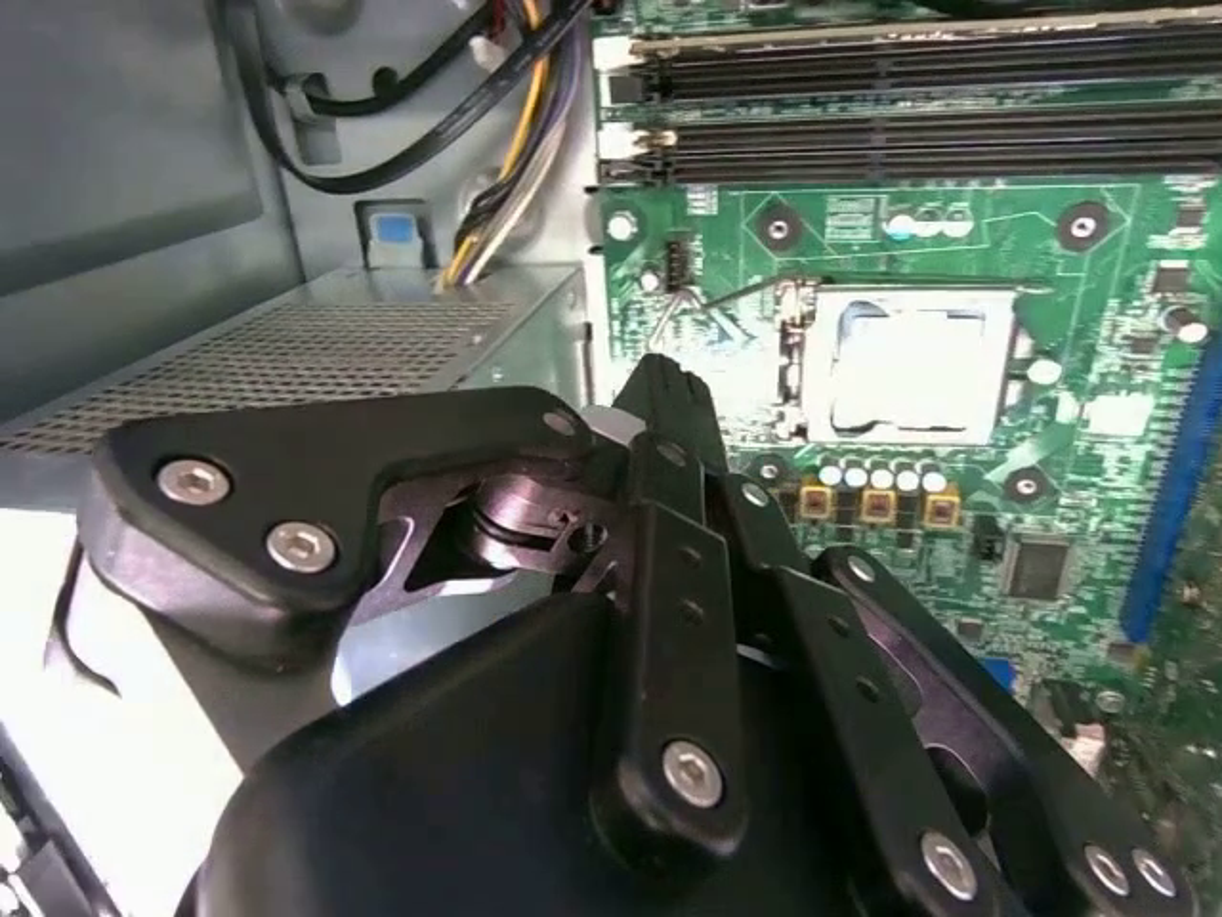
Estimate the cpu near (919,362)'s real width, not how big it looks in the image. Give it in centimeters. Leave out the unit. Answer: 5.4
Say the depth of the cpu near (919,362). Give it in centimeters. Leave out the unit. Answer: 20.8
